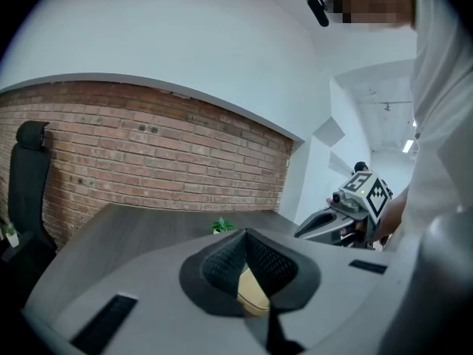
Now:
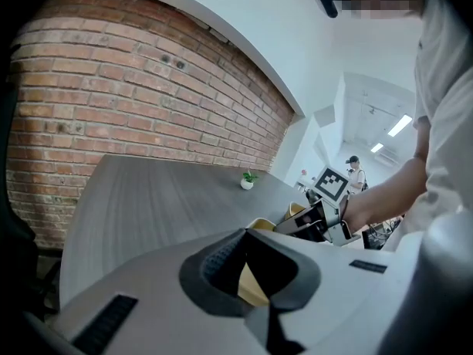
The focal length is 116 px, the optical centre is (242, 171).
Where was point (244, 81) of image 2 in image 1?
[217, 127]
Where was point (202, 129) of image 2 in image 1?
[183, 180]
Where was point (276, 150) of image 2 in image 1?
[281, 185]
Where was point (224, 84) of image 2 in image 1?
[196, 136]
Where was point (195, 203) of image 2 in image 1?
[149, 250]
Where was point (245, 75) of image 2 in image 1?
[218, 121]
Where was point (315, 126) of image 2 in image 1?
[323, 146]
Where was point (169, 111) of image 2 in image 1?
[152, 169]
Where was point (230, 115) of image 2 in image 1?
[210, 162]
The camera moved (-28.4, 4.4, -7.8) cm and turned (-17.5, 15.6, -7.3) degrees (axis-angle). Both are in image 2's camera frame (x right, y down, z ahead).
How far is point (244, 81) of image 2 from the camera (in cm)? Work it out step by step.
Match in image 1: (217, 127)
Lens distortion: too large to triangulate
Depth by eye ≈ 59.7 cm
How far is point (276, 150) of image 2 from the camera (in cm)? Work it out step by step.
Match in image 1: (281, 185)
Lens distortion: small
Corrected for the turn = (281, 185) rotated by (17.5, -15.6, 7.3) degrees = (248, 152)
Shift in x = 248 − 276 = -28 px
Pixels from centre = 248 − 242 = 6 px
Depth = (focal length × move right − pixels from centre × move ahead) / shift = (116 × (-28.4) − 6 × (-7.8)) / (-28) = (-3294.4 − (-46.8)) / (-28) = -3247.6 / (-28) = 116.0 cm
